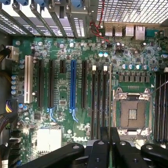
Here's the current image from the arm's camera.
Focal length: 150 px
Depth check: is the spot at (32, 29) in front of the spot at (1, 122) from the camera's point of view? Return JSON.
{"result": false}
what is distance of the spot at (120, 131) to the camera
Answer in centimetres. Return JSON.
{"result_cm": 29}
How far is the empty processor socket at (132, 114) from where the picture was taken, in centimetres? Return JSON.
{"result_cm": 29}
